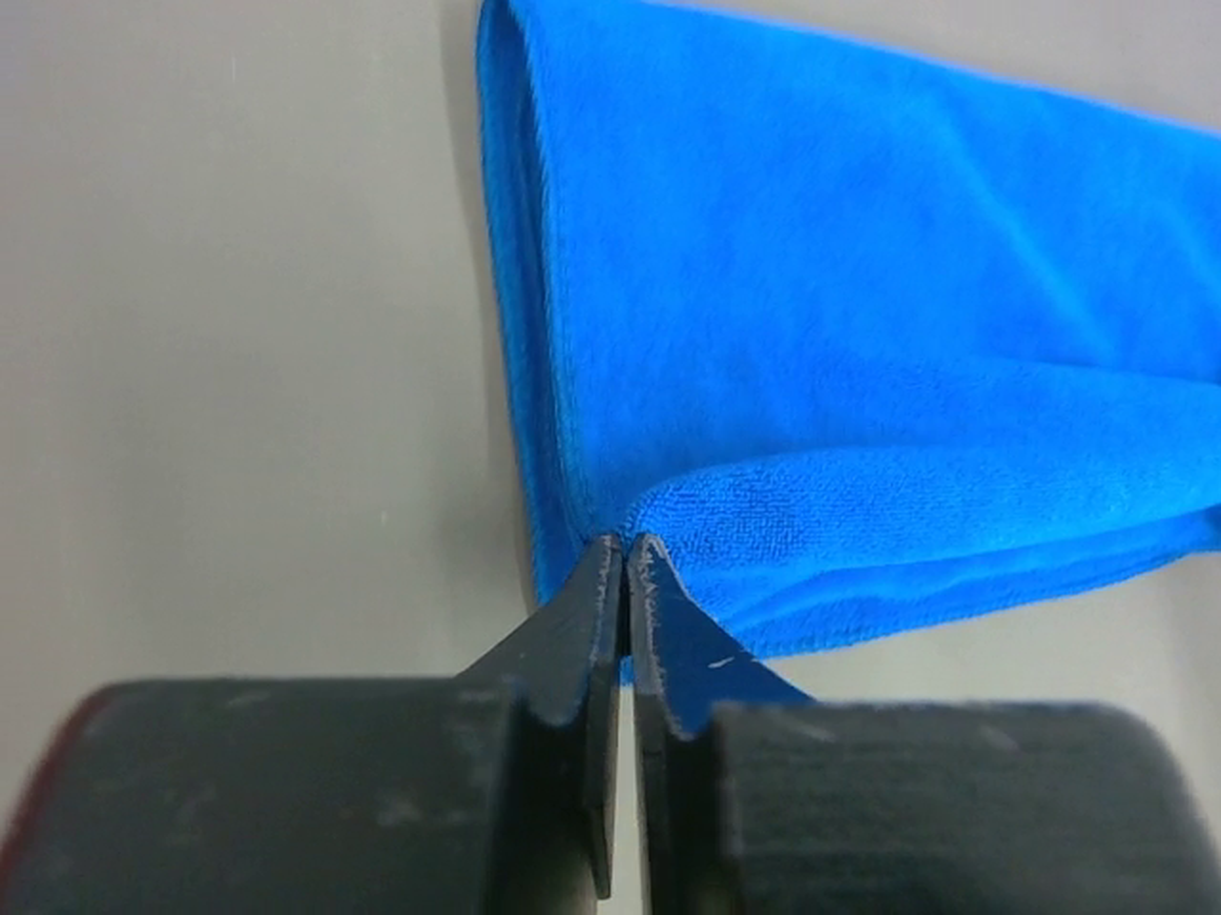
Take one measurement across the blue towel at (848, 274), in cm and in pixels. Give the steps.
Physical size ≈ 17.9 cm
Edges: (848, 40), (848, 643)
Size in the image = 643 − 40 = 603 px
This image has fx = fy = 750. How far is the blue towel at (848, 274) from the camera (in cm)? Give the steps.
Depth = focal length × physical size ÷ size in the image = 750 × 17.9 ÷ 603 = 22.3 cm
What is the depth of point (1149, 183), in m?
0.271
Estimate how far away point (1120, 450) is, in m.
0.218
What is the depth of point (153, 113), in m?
0.156
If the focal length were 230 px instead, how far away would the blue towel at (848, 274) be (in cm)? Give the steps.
Depth = focal length × physical size ÷ size in the image = 230 × 17.9 ÷ 603 = 6.8 cm
